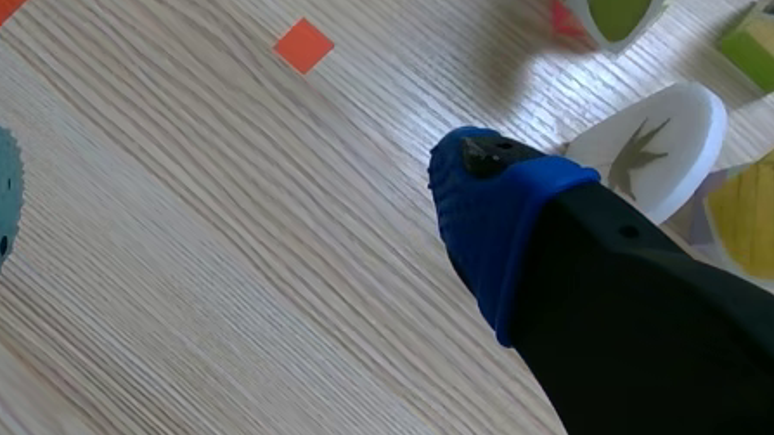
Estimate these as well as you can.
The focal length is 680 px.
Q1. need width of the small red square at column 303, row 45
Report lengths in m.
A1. roughly 0.019 meters

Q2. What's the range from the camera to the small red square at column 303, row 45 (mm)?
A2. roughly 310 millimeters

